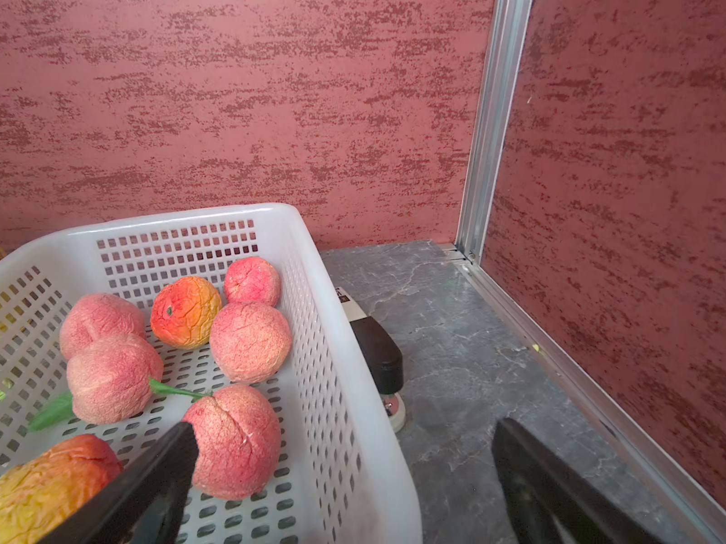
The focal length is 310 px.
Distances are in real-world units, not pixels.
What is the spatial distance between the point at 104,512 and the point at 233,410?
0.138 meters

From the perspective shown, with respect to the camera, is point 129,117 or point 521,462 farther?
point 129,117

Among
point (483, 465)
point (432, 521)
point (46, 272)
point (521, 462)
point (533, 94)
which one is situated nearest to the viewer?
point (521, 462)

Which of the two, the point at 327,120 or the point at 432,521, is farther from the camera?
the point at 327,120

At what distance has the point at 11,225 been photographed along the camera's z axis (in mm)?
394

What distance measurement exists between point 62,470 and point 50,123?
0.411 meters

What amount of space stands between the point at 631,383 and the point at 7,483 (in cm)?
46.2

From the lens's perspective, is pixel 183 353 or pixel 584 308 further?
pixel 584 308

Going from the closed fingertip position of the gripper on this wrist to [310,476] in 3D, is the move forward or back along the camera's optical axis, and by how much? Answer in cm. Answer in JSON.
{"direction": "forward", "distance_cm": 10.8}

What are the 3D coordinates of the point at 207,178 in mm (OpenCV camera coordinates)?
(-224, -125, 418)

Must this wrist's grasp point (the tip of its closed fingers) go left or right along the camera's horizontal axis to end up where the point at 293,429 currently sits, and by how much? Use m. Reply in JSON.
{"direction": "left", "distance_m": 0.047}

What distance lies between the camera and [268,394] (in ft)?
0.844

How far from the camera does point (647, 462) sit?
265mm

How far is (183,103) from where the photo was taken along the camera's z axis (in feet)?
1.214

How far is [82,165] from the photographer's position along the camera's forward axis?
1.240ft

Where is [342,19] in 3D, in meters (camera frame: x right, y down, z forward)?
(-0.027, -0.290, 0.370)

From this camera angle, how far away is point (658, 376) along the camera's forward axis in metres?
0.287

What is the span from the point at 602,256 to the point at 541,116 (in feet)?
0.575

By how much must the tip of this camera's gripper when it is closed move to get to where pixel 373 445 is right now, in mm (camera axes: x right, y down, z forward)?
(11, 17, 31)

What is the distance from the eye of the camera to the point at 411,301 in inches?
14.82

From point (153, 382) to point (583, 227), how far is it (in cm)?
43.4

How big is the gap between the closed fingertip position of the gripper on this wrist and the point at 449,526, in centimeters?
14.5

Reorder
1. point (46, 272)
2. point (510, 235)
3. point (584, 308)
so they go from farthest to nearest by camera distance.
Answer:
point (510, 235), point (584, 308), point (46, 272)

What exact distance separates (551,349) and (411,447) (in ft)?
0.750

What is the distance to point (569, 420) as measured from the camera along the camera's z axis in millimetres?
253

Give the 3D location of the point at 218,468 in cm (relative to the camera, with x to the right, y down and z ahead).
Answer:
(-8.3, 10.5, 17.0)

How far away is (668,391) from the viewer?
0.281 m
